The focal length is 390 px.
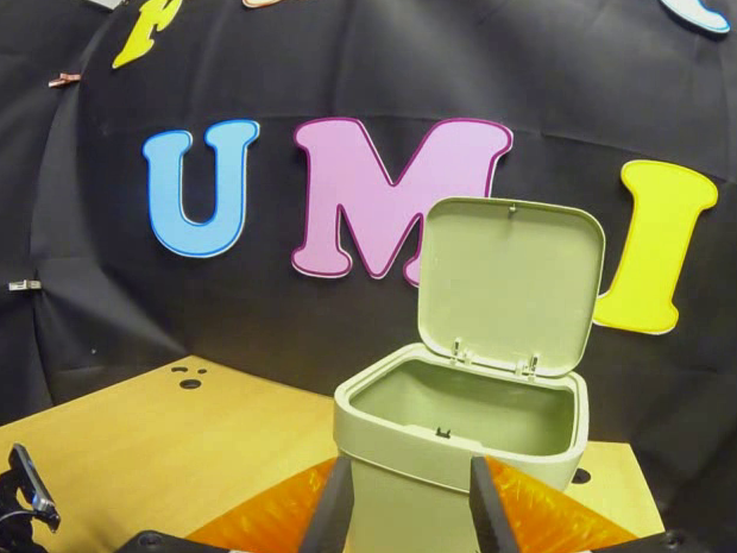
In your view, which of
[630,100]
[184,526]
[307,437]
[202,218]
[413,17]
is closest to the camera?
[184,526]

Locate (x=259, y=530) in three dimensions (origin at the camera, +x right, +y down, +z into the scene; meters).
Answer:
(-0.034, 0.081, 0.083)

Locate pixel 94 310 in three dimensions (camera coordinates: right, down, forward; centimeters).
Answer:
(-72.3, 8.4, 80.3)

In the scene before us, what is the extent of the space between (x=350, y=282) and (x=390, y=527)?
17.78 inches

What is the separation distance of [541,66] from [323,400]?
31.82 inches

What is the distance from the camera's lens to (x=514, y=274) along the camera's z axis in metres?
0.36

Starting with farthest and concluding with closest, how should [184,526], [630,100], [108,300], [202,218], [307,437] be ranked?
[108,300]
[202,218]
[307,437]
[630,100]
[184,526]

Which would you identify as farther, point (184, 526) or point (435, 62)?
point (435, 62)

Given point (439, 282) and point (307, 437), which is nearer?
point (439, 282)

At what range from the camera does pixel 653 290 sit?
45.9 cm

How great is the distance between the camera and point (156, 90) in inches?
25.30

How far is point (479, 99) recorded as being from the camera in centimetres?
49.4

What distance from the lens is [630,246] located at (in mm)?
458

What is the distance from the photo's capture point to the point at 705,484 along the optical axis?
1.381ft

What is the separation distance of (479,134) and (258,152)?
1.274 ft

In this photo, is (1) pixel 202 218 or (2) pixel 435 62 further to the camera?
(1) pixel 202 218

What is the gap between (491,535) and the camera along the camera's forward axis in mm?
82

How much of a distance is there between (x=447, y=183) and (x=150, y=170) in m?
0.62

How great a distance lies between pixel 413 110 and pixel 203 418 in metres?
0.72

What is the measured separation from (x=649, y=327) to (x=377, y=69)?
2.102ft

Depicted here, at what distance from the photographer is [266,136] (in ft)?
2.08

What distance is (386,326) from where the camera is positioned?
64.6 centimetres

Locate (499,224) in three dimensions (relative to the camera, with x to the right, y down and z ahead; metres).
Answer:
(0.130, -0.061, 0.362)
